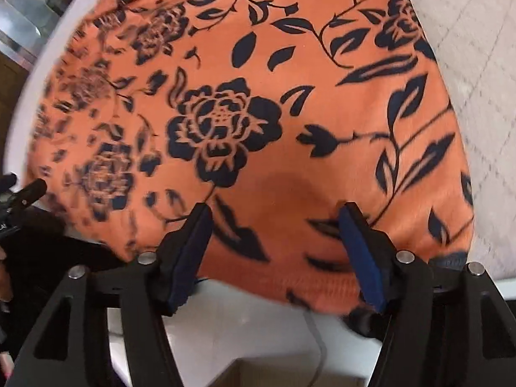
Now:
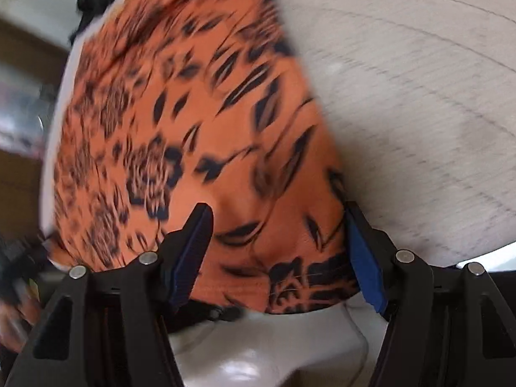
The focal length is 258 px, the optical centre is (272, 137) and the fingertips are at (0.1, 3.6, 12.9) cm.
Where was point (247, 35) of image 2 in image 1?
[373, 19]
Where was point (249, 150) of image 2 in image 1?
[377, 137]
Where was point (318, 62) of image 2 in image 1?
[451, 77]
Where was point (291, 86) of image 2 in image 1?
[436, 89]
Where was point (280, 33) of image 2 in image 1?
[421, 34]
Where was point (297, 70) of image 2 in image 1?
[440, 76]
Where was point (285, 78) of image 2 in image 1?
[428, 79]
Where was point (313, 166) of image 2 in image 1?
[449, 171]
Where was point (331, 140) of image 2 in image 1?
[463, 152]
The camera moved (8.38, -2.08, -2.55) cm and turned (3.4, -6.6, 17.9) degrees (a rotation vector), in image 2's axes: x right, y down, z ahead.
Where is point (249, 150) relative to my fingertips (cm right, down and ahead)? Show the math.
Same point in image 1: (377, 137)
Lens distortion: small
Without the rotation = (377, 137) rotated by (-3.4, 6.6, -17.9) degrees = (410, 114)
Shift in x = 410 − 249 = 161 px
Pixels from centre = 410 − 272 = 138 px
Depth = (focal length × move right − pixels from centre × move ahead) / shift = (258 × 8.38 − 138 × (-2.55)) / 161 = (2162.04 − (-351.9)) / 161 = 2513.94 / 161 = 15.6 cm
Right of the camera = (x − centre x) × depth / focal length = (249 − 272) × 15.6 / 258 = -1.4 cm
Down from the camera = (y − centre y) × depth / focal length = (150 − 137) × 15.6 / 258 = 0.8 cm
Offset = (right, down, depth) − fingertips = (-1.4, 0.8, 15.6) − (0.1, 3.6, 12.9) = (-1.5, -2.8, 2.7) cm
Would the fingertips close on that exact spot? no
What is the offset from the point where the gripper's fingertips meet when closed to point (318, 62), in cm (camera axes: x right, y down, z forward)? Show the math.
Same point in image 1: (451, 77)
Lens distortion: too large to triangulate
Estimated depth ≈ 14.9 cm
Right of the camera ≈ 2.8 cm
Down from the camera ≈ -4.5 cm
Offset = (right, down, depth) − fingertips = (2.8, -4.5, 14.9) − (0.1, 3.6, 12.9) = (2.7, -8.1, 2.0) cm
Would the fingertips close on that exact spot? no
